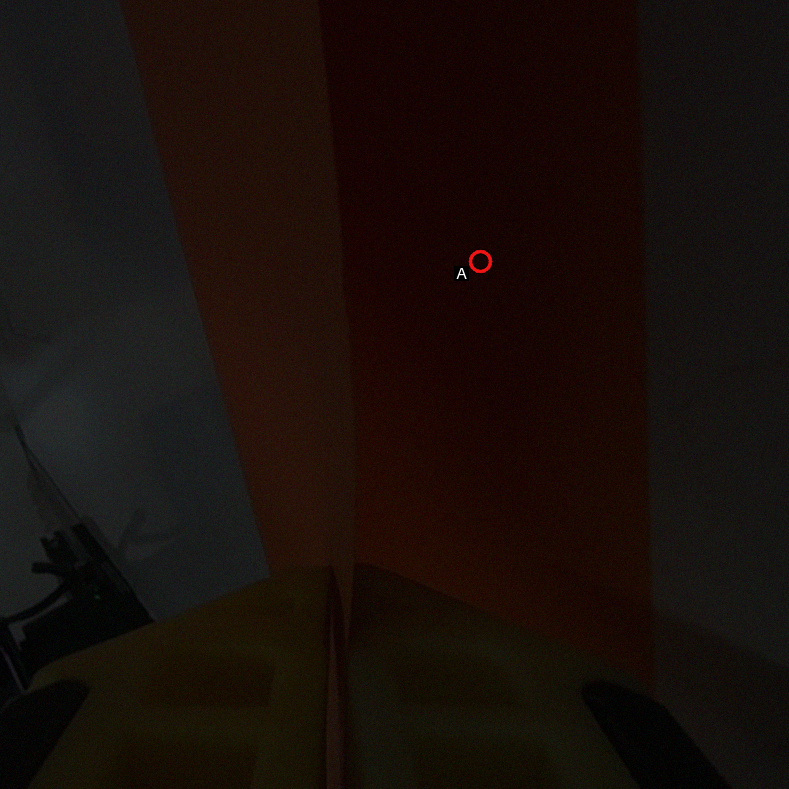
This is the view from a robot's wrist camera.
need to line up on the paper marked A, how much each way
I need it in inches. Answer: 0.6 to the right; 1.7 up
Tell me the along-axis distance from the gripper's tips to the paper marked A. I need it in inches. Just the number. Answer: 0.3
